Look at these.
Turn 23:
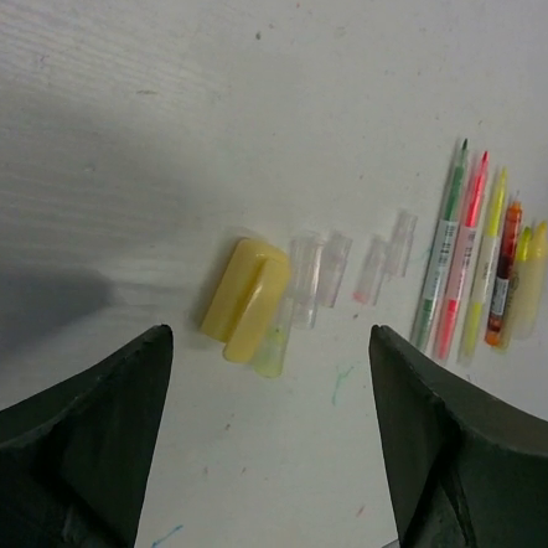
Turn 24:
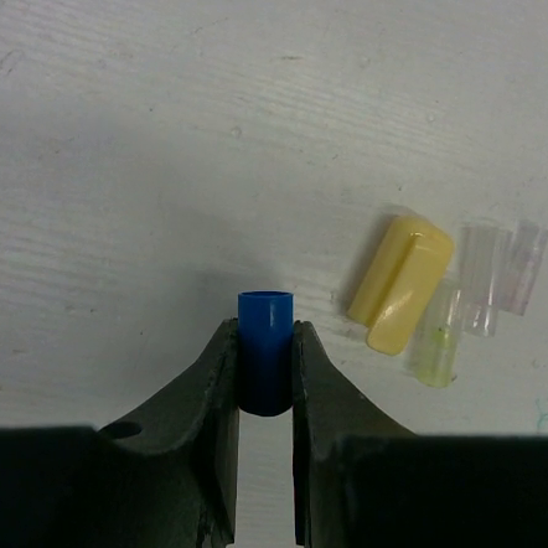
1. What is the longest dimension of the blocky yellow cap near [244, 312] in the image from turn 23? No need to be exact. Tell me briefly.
4 centimeters end to end.
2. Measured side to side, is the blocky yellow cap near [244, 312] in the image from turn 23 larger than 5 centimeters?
no
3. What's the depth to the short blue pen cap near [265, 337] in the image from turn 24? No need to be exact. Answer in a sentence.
Its depth is about 13 centimeters.
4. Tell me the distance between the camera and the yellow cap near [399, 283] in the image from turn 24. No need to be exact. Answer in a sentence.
It's 16 centimeters away.
